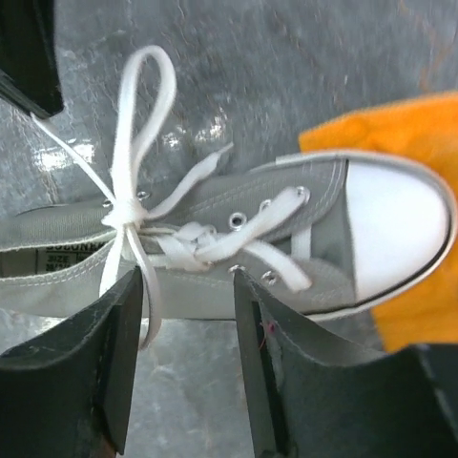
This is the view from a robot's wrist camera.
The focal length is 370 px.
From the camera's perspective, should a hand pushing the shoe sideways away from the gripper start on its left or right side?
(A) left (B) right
(A) left

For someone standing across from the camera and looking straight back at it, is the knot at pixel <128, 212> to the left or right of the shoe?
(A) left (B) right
(B) right

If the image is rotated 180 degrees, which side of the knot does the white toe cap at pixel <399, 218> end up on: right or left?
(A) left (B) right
(A) left

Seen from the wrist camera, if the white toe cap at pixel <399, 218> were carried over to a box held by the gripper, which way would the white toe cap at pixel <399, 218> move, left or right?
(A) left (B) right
(A) left

